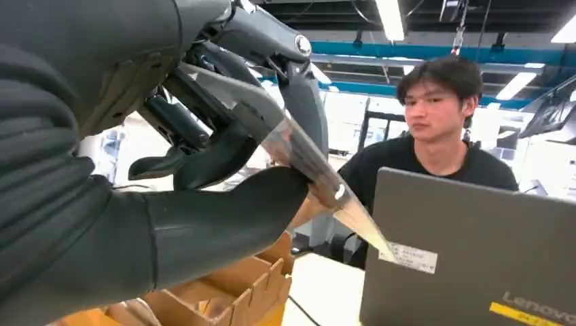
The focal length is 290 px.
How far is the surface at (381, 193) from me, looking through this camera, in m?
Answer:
Maybe 0.316 metres.
